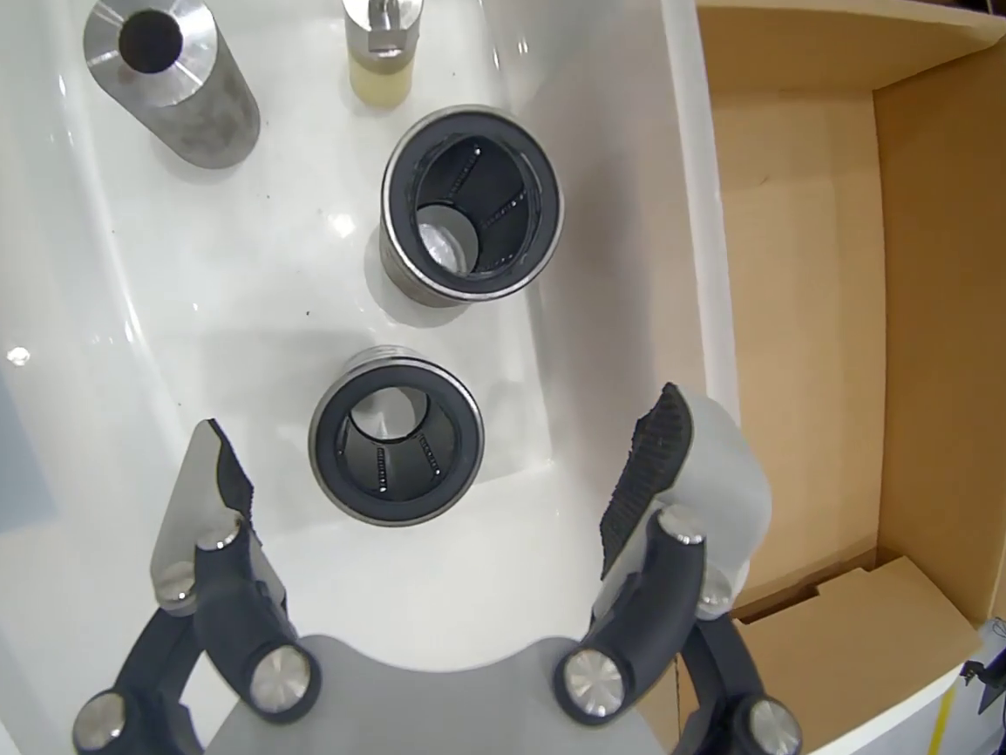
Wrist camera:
Side to side, the width of the bore is about 2 cm.
The larger bearing sleeve at x=471, y=204 is roughly 5 cm across.
Seen from the camera, the small black-lined bearing sleeve at x=397, y=435 lies at a depth of 20 cm.
Looking at the larger bearing sleeve at x=471, y=204 and the bore, what sits nearer the lens is the bore.
